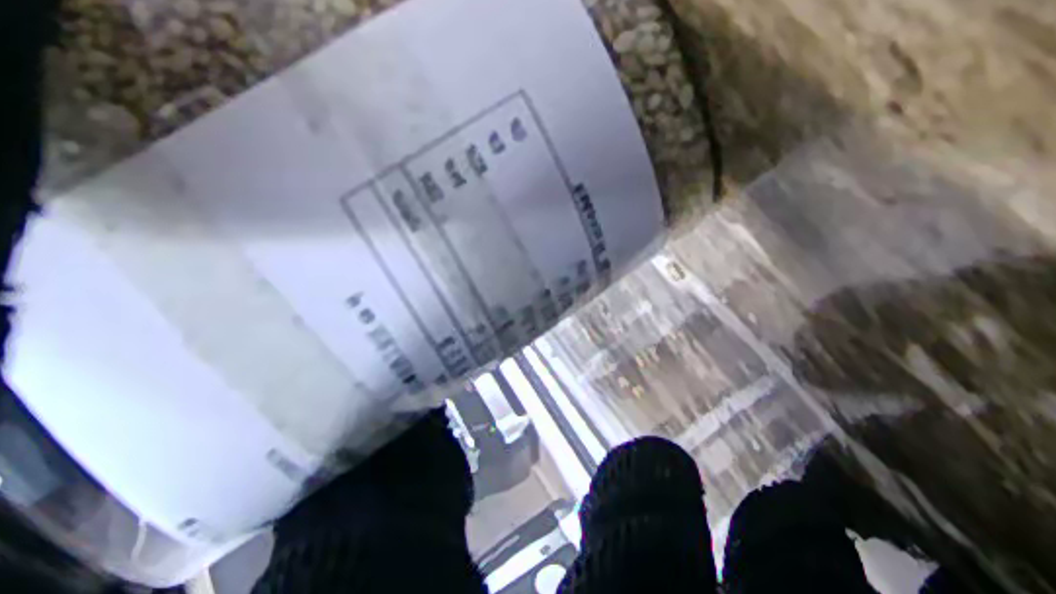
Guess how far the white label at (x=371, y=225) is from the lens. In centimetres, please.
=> 10.1 centimetres.
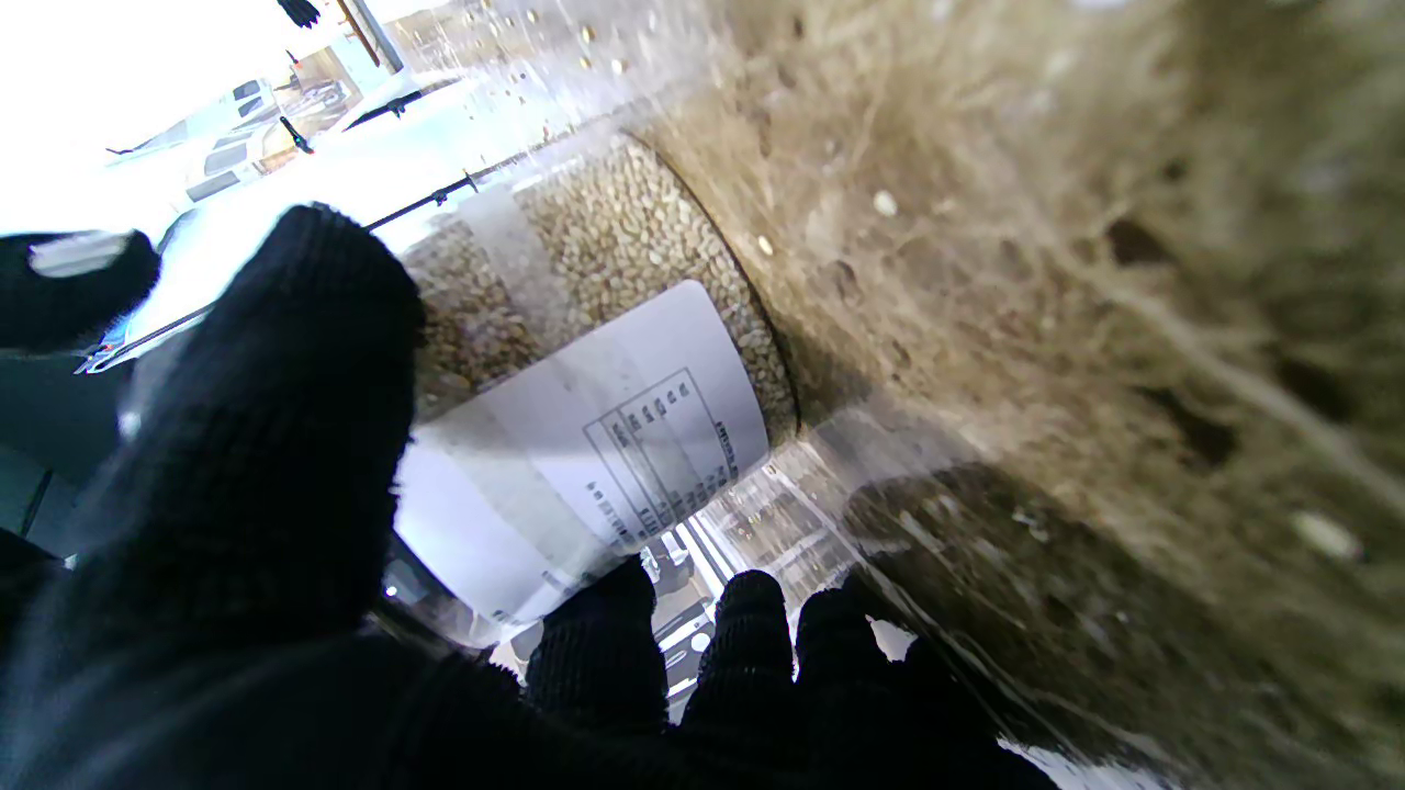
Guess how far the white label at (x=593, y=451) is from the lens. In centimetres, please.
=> 10.1 centimetres.
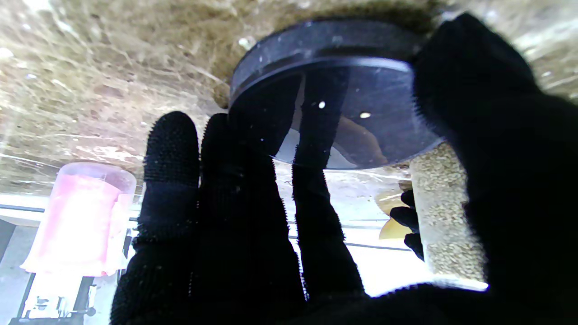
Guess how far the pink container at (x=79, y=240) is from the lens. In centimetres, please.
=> 17.5 centimetres.
